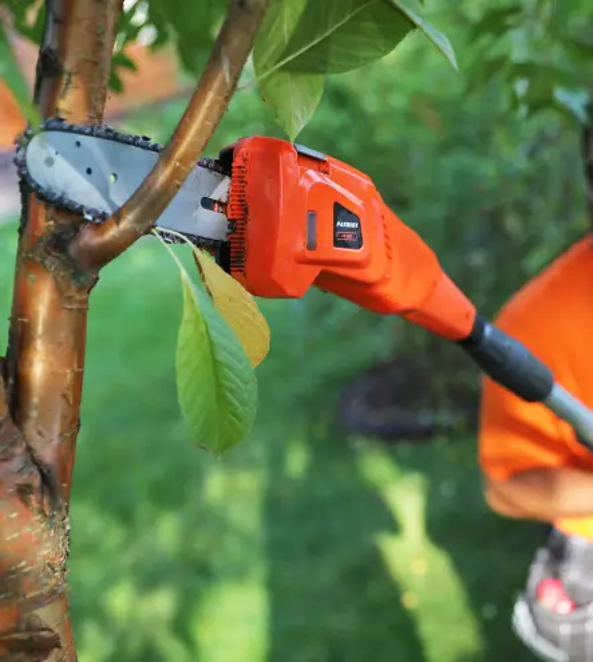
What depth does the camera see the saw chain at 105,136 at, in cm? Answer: 101.8
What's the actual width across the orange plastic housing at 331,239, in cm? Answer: 12.7
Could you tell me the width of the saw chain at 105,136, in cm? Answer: 7.3
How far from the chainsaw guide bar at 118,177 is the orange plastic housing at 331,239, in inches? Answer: 8.8
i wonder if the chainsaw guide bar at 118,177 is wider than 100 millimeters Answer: No
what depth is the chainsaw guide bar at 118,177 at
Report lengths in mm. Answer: 1045
